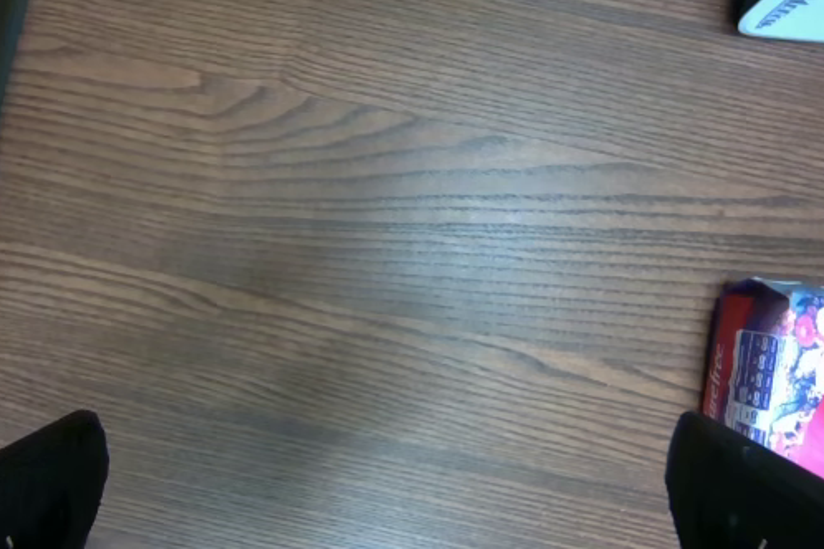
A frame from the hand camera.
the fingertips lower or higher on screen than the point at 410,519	higher
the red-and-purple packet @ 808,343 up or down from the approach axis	down
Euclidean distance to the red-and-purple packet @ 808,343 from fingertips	11 in
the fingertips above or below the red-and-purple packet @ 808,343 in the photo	below
